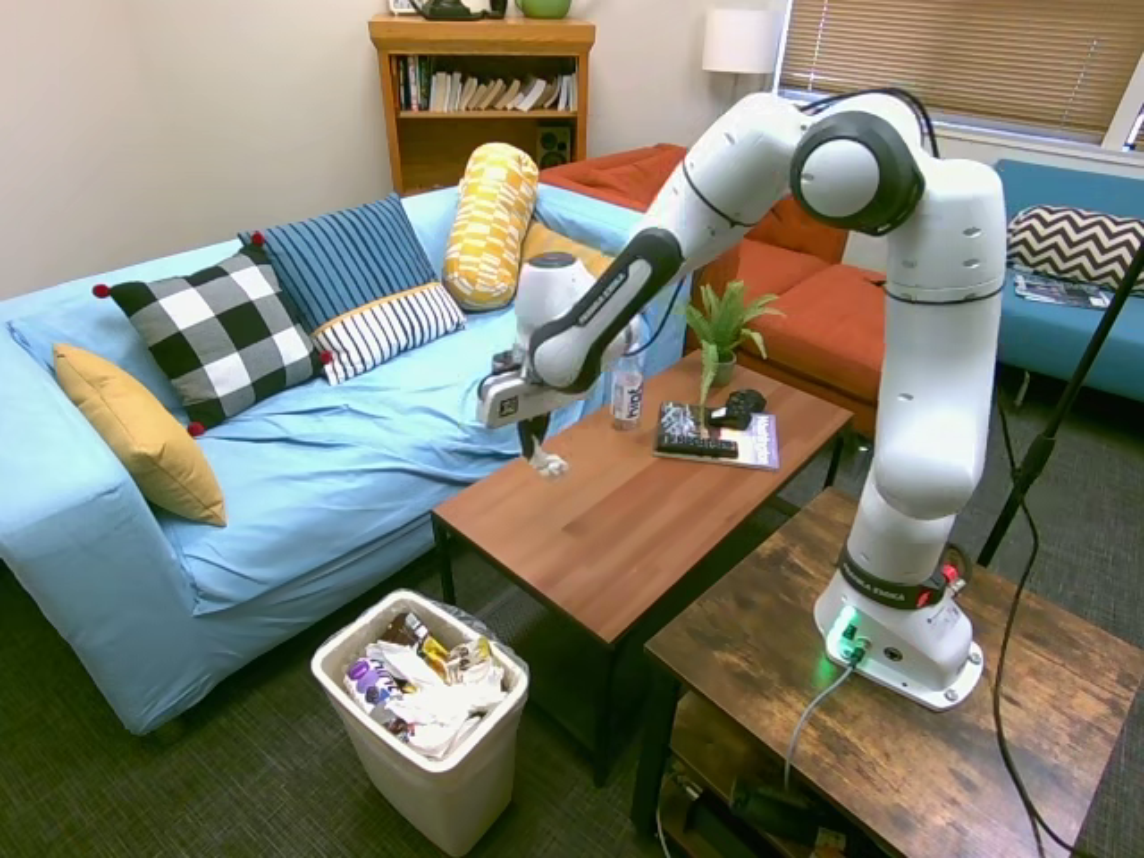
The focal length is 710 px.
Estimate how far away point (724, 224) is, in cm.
79.0
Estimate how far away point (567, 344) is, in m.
0.887
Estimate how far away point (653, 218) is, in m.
0.813
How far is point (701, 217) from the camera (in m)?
0.789
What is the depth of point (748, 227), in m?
0.807
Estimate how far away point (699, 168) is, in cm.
78.0
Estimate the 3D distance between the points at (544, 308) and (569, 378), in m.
0.132
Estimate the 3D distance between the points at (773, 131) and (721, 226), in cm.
11.0
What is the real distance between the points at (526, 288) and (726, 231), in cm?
30.3
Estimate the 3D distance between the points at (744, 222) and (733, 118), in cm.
11.2
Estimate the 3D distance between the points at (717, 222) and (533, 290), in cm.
28.7
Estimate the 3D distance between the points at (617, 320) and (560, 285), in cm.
14.8
